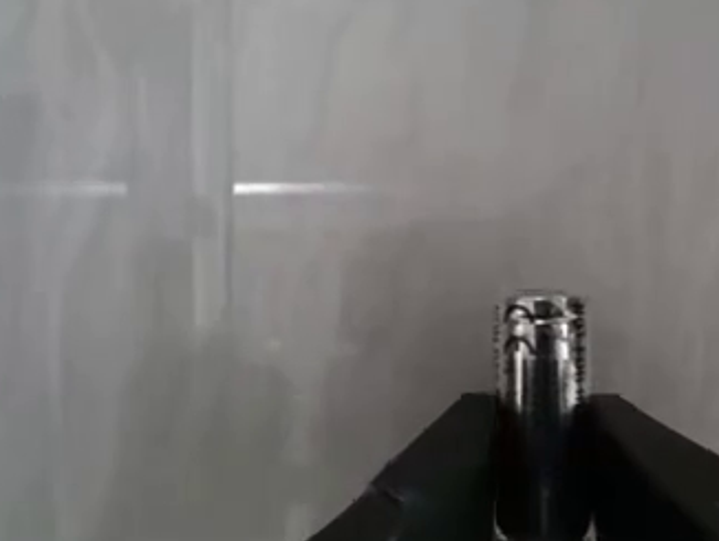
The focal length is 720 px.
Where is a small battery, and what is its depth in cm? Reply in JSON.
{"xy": [543, 451], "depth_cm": 9.0}
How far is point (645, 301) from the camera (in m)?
0.110
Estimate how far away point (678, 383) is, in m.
0.110
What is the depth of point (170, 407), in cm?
10.8
